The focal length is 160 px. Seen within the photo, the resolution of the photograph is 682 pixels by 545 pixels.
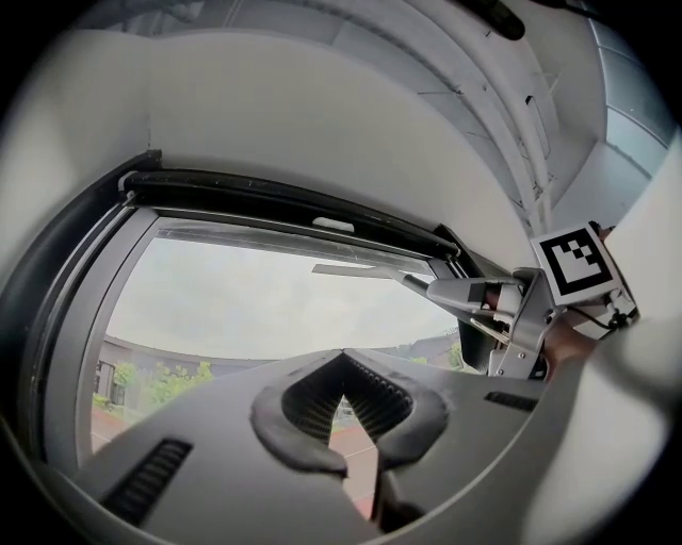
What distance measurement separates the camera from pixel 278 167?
304 millimetres

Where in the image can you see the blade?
(362,270)

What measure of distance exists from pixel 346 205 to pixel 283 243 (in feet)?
0.501

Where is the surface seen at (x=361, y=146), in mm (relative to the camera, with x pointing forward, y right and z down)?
(298, 44, -275)

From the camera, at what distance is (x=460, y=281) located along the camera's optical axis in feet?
0.480

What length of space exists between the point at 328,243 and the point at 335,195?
0.127 meters

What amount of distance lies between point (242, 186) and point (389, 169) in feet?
1.074

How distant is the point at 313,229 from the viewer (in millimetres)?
273

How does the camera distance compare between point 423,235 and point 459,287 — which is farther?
point 423,235

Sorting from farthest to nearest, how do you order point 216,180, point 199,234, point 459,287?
1. point 199,234
2. point 216,180
3. point 459,287

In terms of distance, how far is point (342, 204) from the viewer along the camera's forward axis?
0.290m

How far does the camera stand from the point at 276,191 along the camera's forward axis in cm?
23.6

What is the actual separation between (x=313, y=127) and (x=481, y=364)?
0.465 m

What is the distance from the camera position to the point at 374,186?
38.2cm

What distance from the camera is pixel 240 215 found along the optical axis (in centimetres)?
22.2

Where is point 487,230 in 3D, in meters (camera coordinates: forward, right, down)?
(0.581, 0.673, -0.191)

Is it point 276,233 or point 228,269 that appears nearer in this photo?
point 228,269

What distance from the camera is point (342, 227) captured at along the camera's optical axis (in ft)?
0.930
